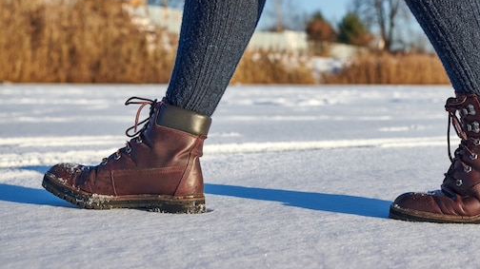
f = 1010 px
Whats the length of the boot heel seen at (179, 206)
[cm] Use a full sentence.
The physical length of the boot heel seen at (179, 206) comes to roughly 9 centimeters.
